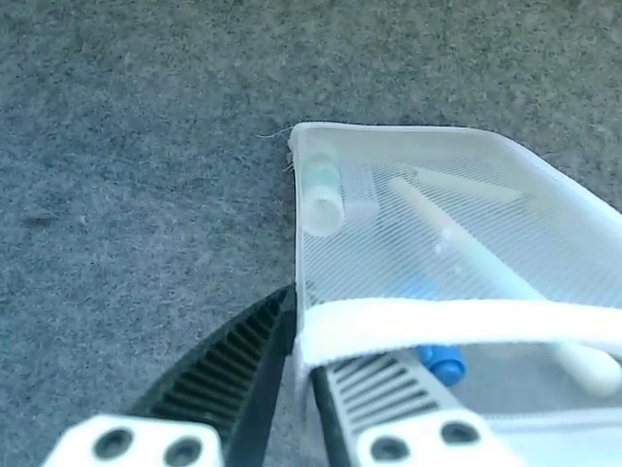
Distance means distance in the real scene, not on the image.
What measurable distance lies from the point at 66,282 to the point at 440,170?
0.238 metres

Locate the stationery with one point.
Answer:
(324, 192)

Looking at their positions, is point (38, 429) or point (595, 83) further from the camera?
point (595, 83)

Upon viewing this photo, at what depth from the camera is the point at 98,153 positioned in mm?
287

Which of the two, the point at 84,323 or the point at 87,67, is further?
the point at 87,67

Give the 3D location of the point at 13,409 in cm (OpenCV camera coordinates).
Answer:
(-18.0, 10.5, 26.4)

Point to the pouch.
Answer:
[505,208]

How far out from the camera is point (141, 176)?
0.932 ft

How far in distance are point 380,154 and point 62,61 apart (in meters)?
0.223

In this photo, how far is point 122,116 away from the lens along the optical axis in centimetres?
29.1

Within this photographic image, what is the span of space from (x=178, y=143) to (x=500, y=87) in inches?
8.43

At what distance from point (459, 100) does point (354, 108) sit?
0.069m

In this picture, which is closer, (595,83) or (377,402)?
(377,402)

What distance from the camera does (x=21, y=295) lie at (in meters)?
0.274

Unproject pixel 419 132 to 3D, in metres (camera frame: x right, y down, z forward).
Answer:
(0.070, -0.065, 0.280)

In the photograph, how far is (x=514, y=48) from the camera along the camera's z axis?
29.3 centimetres

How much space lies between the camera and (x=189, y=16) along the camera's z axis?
0.301 meters

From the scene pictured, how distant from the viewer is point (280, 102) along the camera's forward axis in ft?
0.952

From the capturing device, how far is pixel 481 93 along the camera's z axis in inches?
11.35
